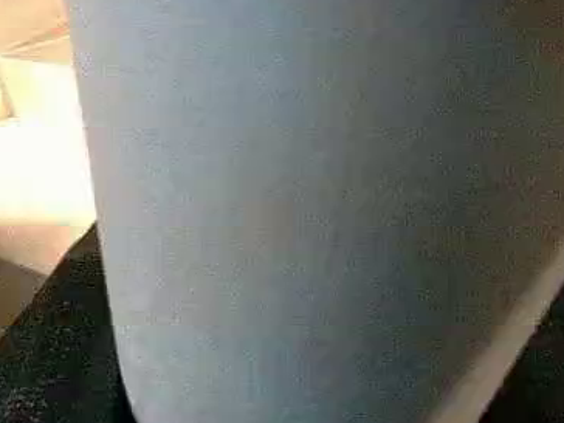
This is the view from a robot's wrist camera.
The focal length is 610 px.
What's the straight distance from pixel (329, 409) over to the leg at (343, 115)? 3.3 cm.
The leg at (343, 115) vs pixel (84, 313): is the first one farther from the camera? Reply YES or NO. NO.
pixel (329, 409) further than 10 cm from cam
Reply YES or NO. NO.
Straight-line distance, pixel (282, 330) to pixel (84, 313)? 3.8 cm.
What distance separates pixel (135, 217) from the camera? 5.6 cm.
I want to know how far pixel (474, 65) is from the camera. 4.2 cm.
I need to know: is pixel (282, 330) over 4 cm from the camera? Reply YES or NO. YES.
How far does pixel (563, 419) lie from the point of view of this shot? 7.6 cm.
